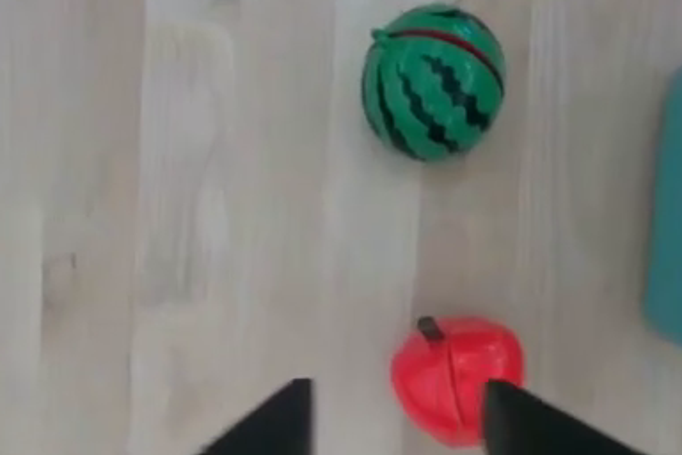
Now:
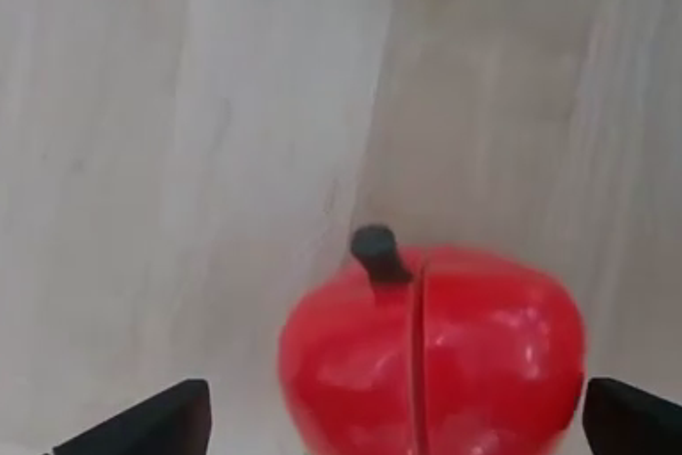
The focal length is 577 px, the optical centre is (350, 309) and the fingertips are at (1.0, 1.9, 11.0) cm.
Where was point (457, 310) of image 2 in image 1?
[465, 348]
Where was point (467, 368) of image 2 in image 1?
[472, 373]
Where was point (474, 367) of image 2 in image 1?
[474, 372]
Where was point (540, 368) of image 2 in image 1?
[503, 369]
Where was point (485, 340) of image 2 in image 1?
[478, 360]
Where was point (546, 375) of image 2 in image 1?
[506, 372]
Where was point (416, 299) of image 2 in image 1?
[447, 345]
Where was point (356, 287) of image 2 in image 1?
[420, 342]
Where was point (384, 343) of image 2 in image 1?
[436, 366]
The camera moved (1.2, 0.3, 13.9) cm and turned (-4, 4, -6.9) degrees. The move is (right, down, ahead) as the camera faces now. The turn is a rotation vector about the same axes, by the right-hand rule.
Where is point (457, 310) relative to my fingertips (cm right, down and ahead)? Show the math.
Match in image 1: (465, 348)
Lens distortion: small, but the point shifts too little to triangulate reliably
Depth by eye ≈ 10.0 cm
Right of the camera = (x - centre x) · depth / focal length = (457 - 350) · 10.0 / 577 = 1.9 cm
Down from the camera = (y - centre y) · depth / focal length = (310 - 309) · 10.0 / 577 = 0.0 cm
From the fingertips = (right, down, depth) - fingertips = (1.9, 0.0, 10.0) - (1.0, 1.9, 11.0) = (0.9, -1.9, -1.0) cm
Is that point where the fingertips would close? no
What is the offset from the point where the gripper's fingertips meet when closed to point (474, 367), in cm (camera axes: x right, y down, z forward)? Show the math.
Match in image 1: (474, 372)
Lens distortion: too large to triangulate
Depth by eye ≈ 9.7 cm
Right of the camera = (x - centre x) · depth / focal length = (474 - 350) · 9.7 / 577 = 2.1 cm
Down from the camera = (y - centre y) · depth / focal length = (367 - 309) · 9.7 / 577 = 1.0 cm
From the fingertips = (right, down, depth) - fingertips = (2.1, 1.0, 9.7) - (1.0, 1.9, 11.0) = (1.1, -0.9, -1.3) cm
Is that point where the fingertips would close? maybe
